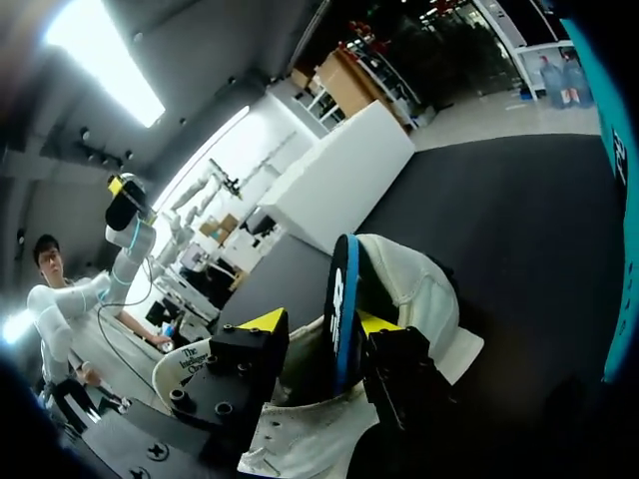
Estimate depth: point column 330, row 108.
4.038 metres
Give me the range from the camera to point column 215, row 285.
3.734 metres
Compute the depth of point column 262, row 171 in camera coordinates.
4.061 metres
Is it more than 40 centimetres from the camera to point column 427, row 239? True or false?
false
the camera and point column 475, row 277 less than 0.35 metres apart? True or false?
true
